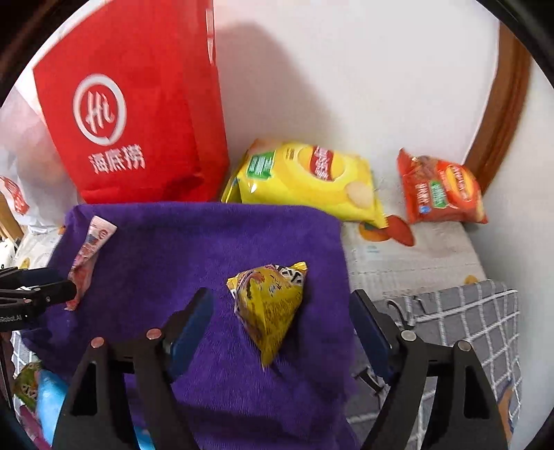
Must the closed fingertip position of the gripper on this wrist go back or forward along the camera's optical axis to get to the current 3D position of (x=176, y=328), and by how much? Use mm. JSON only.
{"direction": "back", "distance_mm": 60}

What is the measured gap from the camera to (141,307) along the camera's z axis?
0.538 feet

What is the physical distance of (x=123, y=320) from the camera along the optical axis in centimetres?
15.2

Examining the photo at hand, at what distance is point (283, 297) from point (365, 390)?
0.354ft

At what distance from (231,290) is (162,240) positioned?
103 millimetres

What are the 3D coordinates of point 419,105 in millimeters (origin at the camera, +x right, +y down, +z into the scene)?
(218, -205, 238)

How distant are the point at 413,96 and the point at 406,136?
0.241ft

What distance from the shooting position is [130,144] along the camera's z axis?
162 millimetres

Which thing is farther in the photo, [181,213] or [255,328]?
[181,213]

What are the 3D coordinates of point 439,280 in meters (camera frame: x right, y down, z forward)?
(0.184, 0.053, 0.196)

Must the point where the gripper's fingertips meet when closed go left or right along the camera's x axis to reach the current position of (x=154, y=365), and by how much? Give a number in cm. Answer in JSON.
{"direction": "left", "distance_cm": 4.2}

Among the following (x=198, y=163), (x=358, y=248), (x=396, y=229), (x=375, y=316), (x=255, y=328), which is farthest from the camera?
(x=396, y=229)

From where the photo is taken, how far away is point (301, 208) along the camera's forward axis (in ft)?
0.684

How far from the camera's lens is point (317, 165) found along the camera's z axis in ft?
0.805

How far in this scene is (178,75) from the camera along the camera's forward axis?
0.385 ft

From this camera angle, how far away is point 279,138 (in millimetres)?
286

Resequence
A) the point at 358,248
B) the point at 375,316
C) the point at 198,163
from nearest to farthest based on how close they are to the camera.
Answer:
the point at 375,316 → the point at 198,163 → the point at 358,248

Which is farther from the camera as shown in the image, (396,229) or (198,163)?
(396,229)

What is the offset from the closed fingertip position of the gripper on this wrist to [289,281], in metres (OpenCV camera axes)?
(0.005, -0.002, 0.027)

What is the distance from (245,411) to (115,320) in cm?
14.9

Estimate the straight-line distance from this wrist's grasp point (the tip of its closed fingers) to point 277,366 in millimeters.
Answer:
61

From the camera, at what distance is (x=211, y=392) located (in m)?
0.124

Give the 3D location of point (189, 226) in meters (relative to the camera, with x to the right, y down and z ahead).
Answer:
(-0.097, -0.010, 0.211)

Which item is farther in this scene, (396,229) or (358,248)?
(396,229)

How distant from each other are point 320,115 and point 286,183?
13.3cm

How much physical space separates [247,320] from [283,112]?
0.266 metres

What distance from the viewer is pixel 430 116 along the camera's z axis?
0.247 meters
